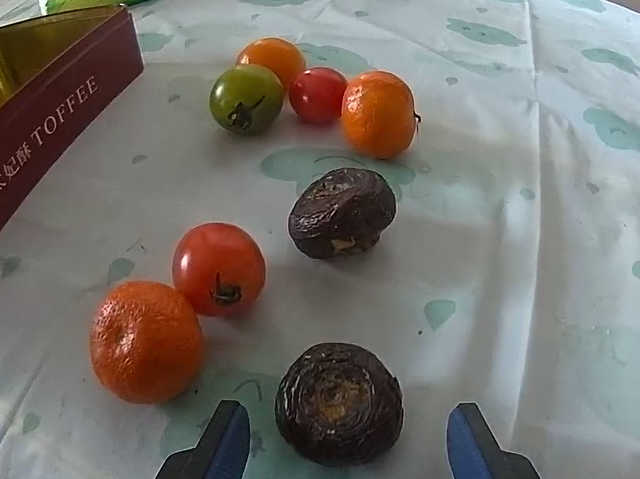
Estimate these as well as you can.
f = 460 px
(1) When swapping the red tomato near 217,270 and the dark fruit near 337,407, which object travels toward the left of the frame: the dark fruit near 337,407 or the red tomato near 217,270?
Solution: the dark fruit
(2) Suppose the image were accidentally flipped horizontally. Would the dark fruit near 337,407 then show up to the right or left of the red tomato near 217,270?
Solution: left
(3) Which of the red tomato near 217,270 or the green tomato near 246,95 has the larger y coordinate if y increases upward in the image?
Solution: the green tomato
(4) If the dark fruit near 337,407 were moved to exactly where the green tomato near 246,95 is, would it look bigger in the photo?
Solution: no
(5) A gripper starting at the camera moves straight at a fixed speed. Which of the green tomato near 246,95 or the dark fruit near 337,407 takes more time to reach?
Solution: the green tomato
